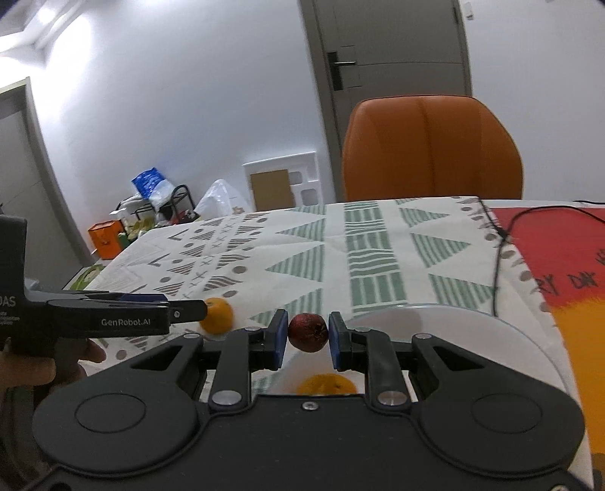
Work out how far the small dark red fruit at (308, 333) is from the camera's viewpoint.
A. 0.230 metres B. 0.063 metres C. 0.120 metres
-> C
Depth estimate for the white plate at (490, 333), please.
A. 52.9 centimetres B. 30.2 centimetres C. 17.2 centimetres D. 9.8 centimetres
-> C
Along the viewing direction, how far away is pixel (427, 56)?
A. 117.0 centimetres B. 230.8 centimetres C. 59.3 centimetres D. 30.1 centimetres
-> A
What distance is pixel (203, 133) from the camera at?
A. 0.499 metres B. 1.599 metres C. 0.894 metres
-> B
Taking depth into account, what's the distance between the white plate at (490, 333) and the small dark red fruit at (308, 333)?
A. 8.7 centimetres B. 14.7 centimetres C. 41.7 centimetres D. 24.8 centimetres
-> B
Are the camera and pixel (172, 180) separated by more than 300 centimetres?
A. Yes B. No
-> B
